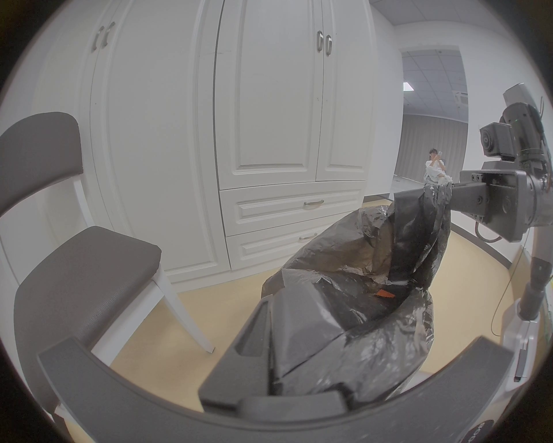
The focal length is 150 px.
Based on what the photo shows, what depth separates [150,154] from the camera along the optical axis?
0.330 metres

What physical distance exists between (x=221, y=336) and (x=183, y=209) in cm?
47.2

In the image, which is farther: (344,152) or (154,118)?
(344,152)

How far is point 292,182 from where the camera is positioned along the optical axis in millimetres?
583

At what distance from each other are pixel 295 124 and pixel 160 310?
931mm

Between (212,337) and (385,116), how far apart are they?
2.414 metres

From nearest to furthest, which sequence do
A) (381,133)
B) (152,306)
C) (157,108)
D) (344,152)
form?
(152,306), (157,108), (344,152), (381,133)

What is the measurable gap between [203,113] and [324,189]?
1.832ft

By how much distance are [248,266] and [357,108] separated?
3.019 feet

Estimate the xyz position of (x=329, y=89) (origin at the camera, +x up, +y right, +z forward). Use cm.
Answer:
(53.2, 21.5, 45.4)

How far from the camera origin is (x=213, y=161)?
42.6 centimetres

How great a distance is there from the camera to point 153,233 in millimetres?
429

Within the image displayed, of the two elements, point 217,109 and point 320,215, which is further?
point 320,215

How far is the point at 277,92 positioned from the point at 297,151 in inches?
8.78

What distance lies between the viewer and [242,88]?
0.355m

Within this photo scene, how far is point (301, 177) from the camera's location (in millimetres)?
588

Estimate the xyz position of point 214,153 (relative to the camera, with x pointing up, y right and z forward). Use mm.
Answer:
(211, -189, 418)

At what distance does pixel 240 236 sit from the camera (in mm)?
589

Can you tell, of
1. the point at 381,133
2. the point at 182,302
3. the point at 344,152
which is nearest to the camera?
the point at 182,302

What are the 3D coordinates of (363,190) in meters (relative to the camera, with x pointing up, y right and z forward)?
(0.187, 0.516, 0.796)

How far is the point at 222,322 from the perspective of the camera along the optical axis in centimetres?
49.7

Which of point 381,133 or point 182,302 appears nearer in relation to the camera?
point 182,302

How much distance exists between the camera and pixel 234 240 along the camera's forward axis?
0.586 m
